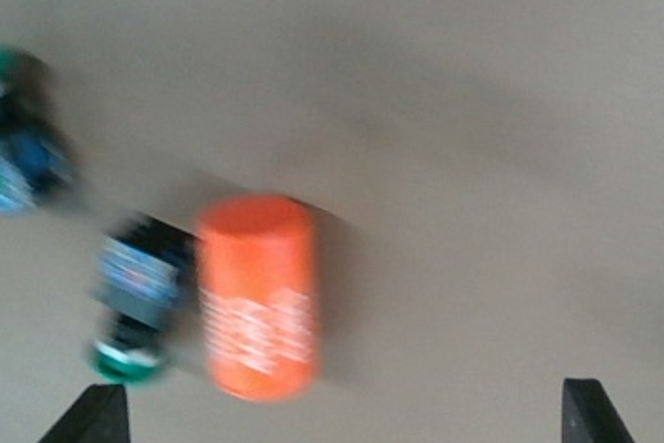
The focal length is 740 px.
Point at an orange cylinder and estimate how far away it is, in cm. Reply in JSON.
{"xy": [252, 239], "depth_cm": 30.9}
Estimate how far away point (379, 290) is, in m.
0.34
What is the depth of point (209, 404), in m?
0.39
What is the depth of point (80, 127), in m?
0.36
